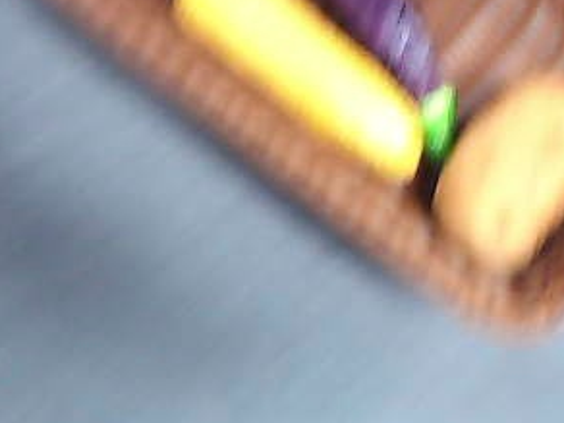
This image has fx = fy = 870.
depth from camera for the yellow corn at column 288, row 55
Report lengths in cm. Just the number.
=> 46.4
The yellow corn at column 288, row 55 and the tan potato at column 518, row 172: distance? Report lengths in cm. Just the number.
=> 13.3
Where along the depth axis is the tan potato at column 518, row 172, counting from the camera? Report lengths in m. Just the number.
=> 0.443
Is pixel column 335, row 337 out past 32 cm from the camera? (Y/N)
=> Y.
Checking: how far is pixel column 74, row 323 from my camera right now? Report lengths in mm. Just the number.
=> 457
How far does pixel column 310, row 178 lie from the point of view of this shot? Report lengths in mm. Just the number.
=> 437
